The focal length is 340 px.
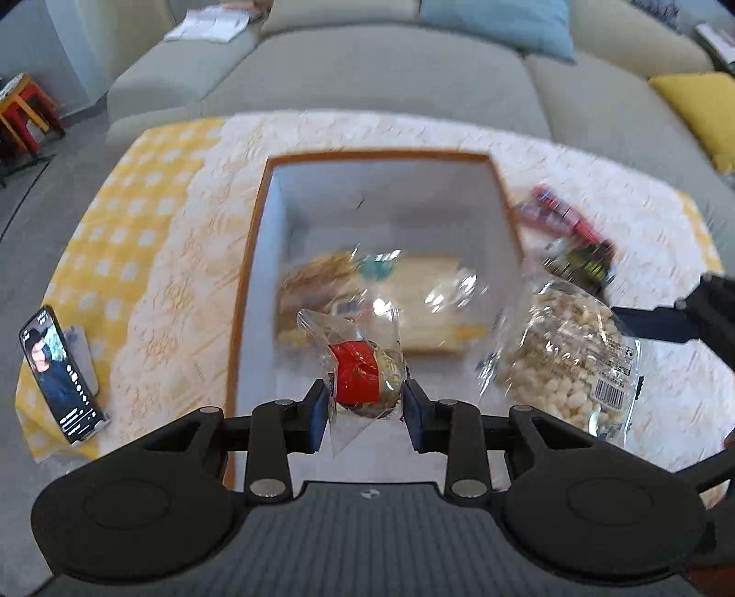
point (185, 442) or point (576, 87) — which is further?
point (576, 87)

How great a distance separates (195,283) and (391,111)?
415 millimetres

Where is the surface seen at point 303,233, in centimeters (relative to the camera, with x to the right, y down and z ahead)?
(-7.5, -8.5, 38.4)

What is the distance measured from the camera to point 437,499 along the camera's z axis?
57mm

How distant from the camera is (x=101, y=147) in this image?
122.3 centimetres

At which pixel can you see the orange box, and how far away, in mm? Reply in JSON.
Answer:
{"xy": [245, 275], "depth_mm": 243}

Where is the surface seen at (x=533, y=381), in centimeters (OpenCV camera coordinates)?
(7.9, 3.6, 14.9)

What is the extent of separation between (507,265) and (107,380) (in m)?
0.448

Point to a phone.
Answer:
(60, 372)

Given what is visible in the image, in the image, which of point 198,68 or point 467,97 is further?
point 198,68

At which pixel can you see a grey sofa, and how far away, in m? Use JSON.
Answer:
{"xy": [367, 69], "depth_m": 0.570}

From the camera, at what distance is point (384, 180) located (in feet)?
1.064

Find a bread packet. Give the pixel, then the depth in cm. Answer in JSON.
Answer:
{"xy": [413, 299], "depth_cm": 32.0}

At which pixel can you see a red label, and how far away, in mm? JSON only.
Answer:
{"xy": [361, 374], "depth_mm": 131}

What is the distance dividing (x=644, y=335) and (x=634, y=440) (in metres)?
0.234

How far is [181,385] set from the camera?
1.032 feet

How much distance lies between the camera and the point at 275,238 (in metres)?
0.321

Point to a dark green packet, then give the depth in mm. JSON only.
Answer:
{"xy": [581, 266], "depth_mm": 316}

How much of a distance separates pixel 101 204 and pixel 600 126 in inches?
37.97

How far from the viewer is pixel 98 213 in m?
0.434

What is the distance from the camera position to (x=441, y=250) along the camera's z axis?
1.215 ft

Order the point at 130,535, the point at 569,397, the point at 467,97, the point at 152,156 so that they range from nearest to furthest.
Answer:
1. the point at 130,535
2. the point at 569,397
3. the point at 152,156
4. the point at 467,97

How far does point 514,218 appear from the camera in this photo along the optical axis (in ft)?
0.833
